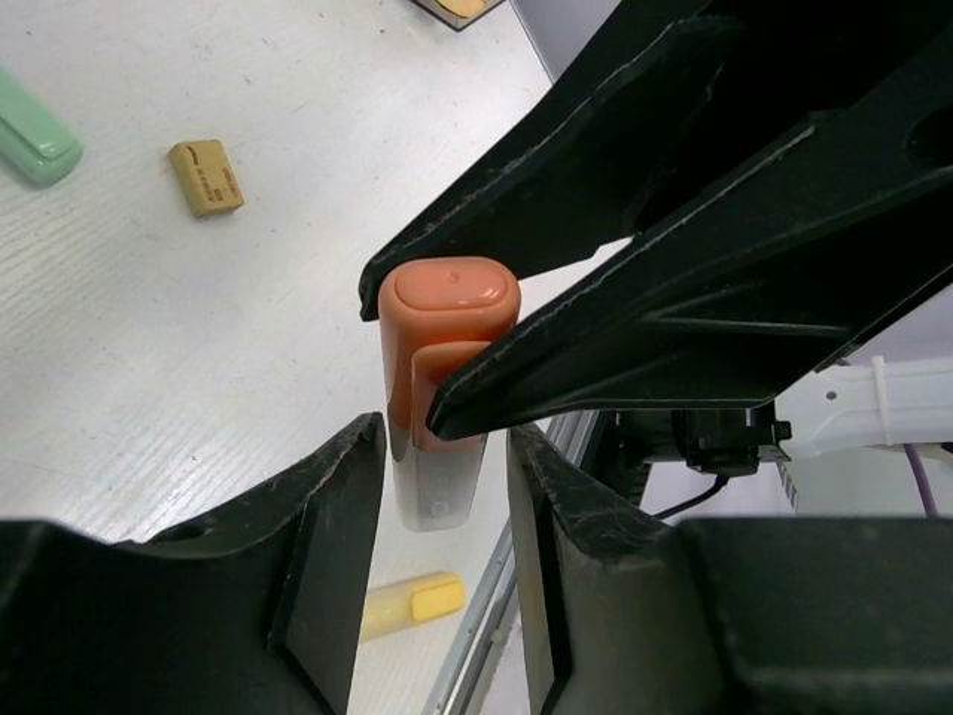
Please report the left/right offset of the small yellow block located at (200, 163) from the gripper. Measure in centimetres. Roughly is fine.
12 cm to the left
In the photo, does the yellow highlighter located at (414, 602) appear to the left of the hand?
Yes
Camera distance of the orange highlighter located at (444, 309)? Measure in centimetres. Roughly is fine.
10 cm
Tell me how much farther the gripper must advance to line up with the green pen located at (37, 145). Measure in centimetres. Roughly is fine.
12 cm
